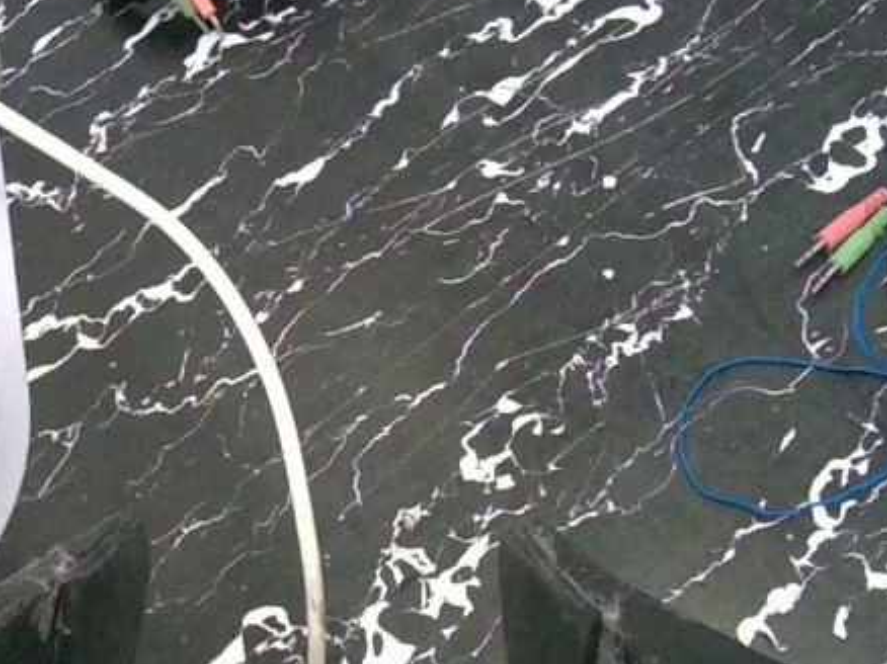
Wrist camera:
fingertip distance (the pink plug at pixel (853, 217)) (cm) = 30.4
